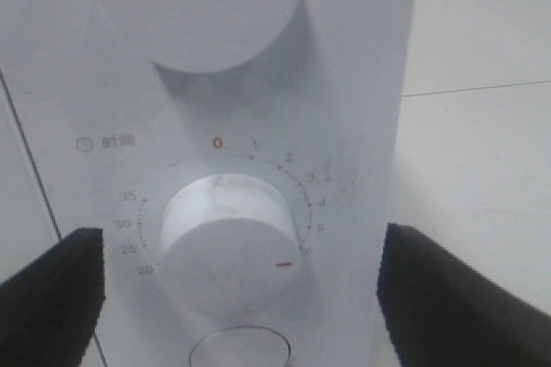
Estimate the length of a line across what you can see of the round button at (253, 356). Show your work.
Actual span: about 3.5 cm
Edge pixels: (190, 356), (290, 356)
Span in the image = 290 - 190 = 100 px
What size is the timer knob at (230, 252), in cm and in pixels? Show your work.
Actual span: about 3.9 cm
Edge pixels: (230, 174), (230, 314)
Span in the image = 314 - 174 = 140 px
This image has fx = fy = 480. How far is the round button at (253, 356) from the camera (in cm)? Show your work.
Distance from the camera = focal length * actual span / span in the image = 480 * 3.5 / 100 = 16.8 cm
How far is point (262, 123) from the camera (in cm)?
12.1
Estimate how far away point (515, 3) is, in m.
0.589
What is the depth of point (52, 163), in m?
0.122
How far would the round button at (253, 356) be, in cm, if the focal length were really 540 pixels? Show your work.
Distance from the camera = focal length * actual span / span in the image = 540 * 3.5 / 100 = 18.9 cm
